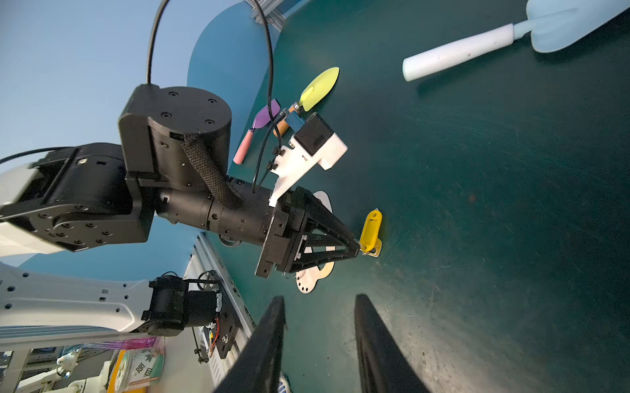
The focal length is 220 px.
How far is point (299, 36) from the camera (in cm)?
61.2
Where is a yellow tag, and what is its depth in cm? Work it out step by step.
Position in the image: (371, 226)
Edge pixels: (367, 254), (379, 210)
Span in pixels = √((379 - 367)² + (254 - 210)²) = 46 px
Actual span ≈ 5.0 cm
Depth = focal length × actual span / span in pixels = 220 × 5.0 / 46 = 23.9 cm
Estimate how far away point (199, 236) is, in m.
0.73
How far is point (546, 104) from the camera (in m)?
0.19
